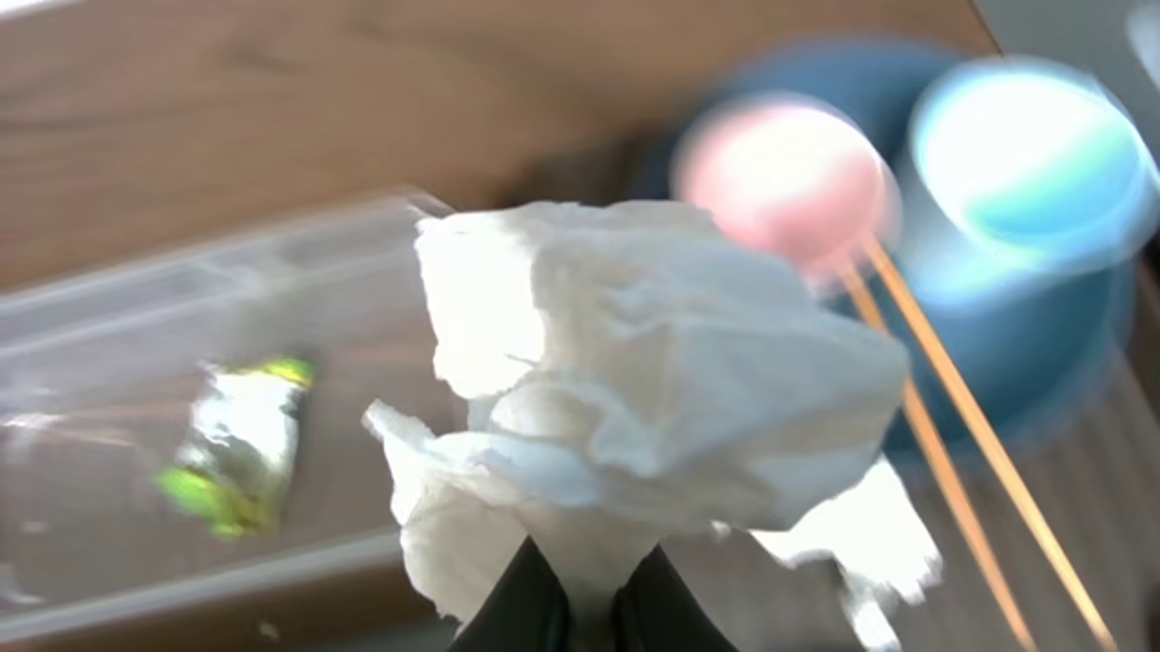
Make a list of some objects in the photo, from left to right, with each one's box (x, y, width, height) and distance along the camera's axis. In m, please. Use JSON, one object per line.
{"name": "clear plastic container", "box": [0, 194, 453, 449], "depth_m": 0.327}
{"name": "green candy wrapper", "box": [158, 357, 157, 181], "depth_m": 0.299}
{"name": "blue plate", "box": [633, 40, 502, 433], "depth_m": 0.242}
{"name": "pink cup", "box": [672, 98, 227, 188], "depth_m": 0.228}
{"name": "light blue cup", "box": [894, 58, 266, 254], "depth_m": 0.227}

